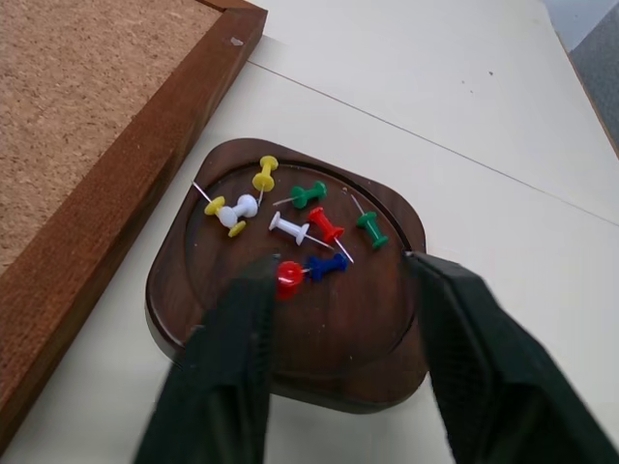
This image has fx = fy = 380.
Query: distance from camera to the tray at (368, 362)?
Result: That's 11.9 cm.
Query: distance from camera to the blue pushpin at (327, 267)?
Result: That's 13.1 cm.
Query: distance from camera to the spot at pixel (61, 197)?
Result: That's 10.8 cm.
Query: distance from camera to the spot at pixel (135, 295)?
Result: That's 11.3 cm.
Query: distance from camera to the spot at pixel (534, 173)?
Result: That's 24.6 cm.
